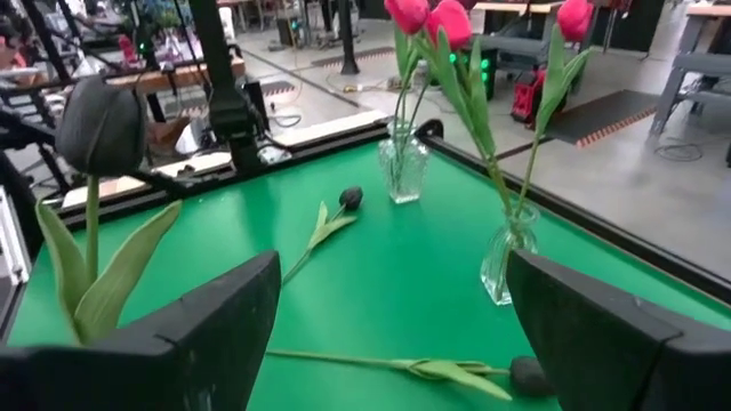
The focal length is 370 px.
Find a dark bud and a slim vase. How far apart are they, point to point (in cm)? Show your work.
Dark bud: at (99, 137), depth ≈ 16.4 cm
Slim vase: at (514, 238), depth ≈ 41.2 cm
Gap in the image plane ≈ 29.2 cm
Depth gap = 41.2 - 16.4 = 24.8 cm
Straight-line distance = √(gap in the image plane² + depth gap²) = √(29.2² + 24.8²) = 38.3 cm
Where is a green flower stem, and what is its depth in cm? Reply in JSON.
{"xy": [93, 180], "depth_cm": 17.6}
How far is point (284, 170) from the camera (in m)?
0.80
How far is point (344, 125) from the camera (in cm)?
94.9
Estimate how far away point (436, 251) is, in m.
0.53
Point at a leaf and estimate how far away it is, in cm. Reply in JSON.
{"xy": [99, 307], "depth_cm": 18.0}
